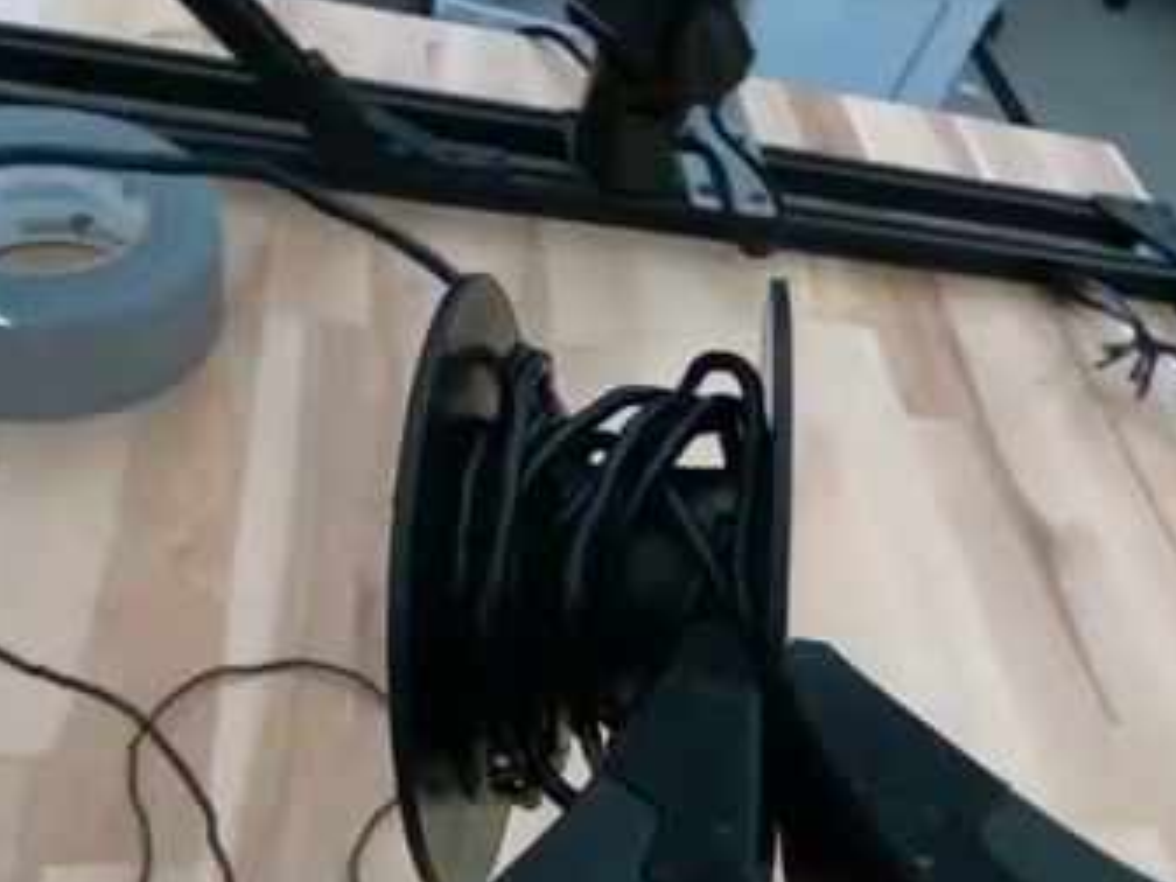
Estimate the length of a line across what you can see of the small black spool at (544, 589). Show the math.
Physical size ≈ 3.9 cm
Endpoints: (390, 588), (785, 593)
Apparent size = sqrt((785 - 390)^2 + (593 - 588)^2) = 395 px
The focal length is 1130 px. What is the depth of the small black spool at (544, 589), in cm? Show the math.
Distance = focal length * physical size / apparent size = 1130 * 3.9 / 395 = 11.2 cm
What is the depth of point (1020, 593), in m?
0.509
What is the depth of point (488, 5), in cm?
198.5
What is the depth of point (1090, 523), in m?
0.554
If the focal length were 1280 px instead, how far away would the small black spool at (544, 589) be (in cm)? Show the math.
Distance = focal length * physical size / apparent size = 1280 * 3.9 / 395 = 12.6 cm
